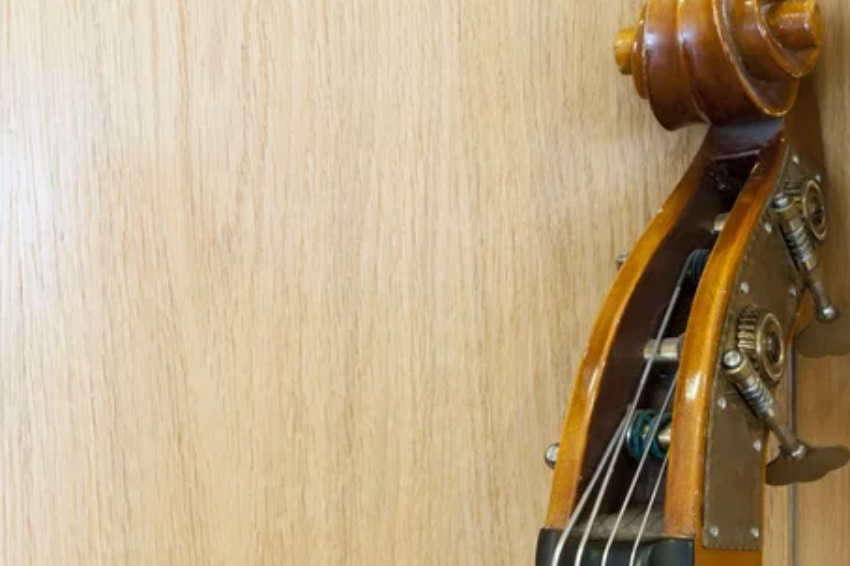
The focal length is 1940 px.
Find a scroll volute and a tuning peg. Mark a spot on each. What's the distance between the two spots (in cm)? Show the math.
Scroll volute: pixel (719, 32), depth: about 82.5 cm
Tuning peg: pixel (809, 267), depth: about 83.6 cm
Difference across the image: about 10.7 cm
Depth difference = 83.6 - 82.5 = 1.1 cm
Total distance = sqrt(difference across the image^2 + depth difference^2) = sqrt(10.7^2 + 1.1^2) = 10.8 cm
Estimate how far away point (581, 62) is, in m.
0.94
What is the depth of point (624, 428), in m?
0.80
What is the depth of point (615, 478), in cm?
78.9
